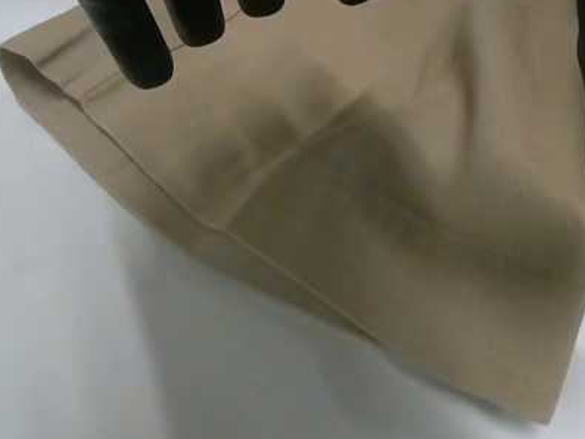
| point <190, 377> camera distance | 0.21m |
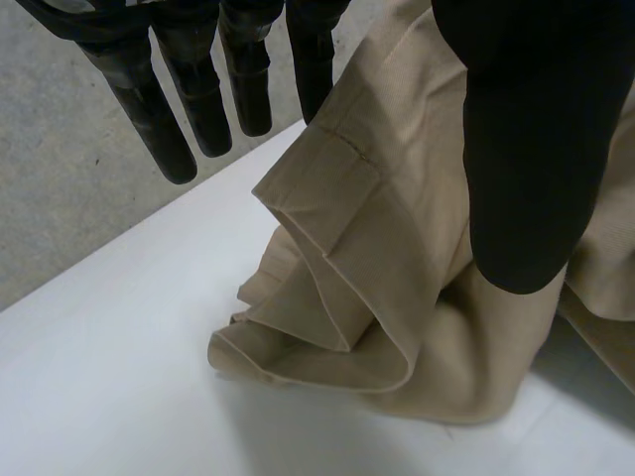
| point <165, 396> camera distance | 0.27m |
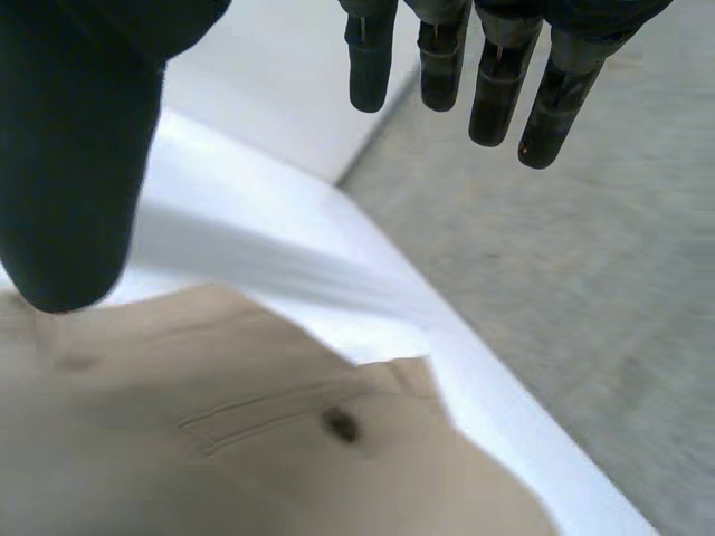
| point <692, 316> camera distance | 0.48m |
